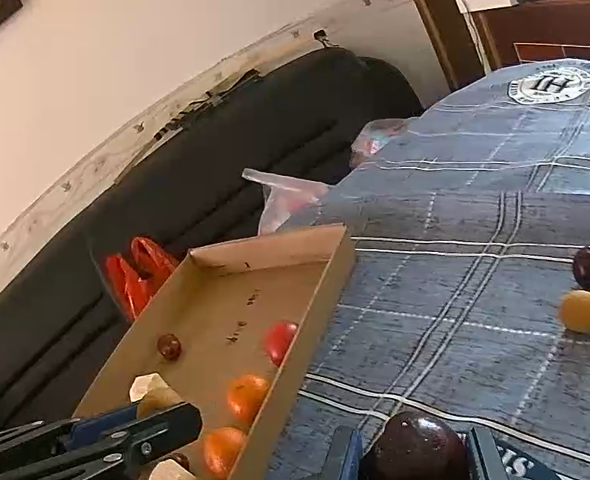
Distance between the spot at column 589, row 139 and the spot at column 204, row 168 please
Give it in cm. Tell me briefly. approx 104.4 cm
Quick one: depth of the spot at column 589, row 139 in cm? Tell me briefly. Roughly 40.0 cm from the viewpoint.
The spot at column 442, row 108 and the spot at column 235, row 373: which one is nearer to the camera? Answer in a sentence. The spot at column 235, row 373 is closer.
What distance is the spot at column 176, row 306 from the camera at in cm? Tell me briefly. Roughly 48.5 cm.
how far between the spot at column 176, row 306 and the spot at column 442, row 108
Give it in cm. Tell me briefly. Around 45.4 cm, point to point.
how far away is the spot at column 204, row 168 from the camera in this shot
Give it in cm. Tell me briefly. About 127.9 cm.
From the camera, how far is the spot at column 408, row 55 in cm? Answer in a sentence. The depth is 156.5 cm.
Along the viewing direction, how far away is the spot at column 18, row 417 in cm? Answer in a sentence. I'd estimate 117.7 cm.
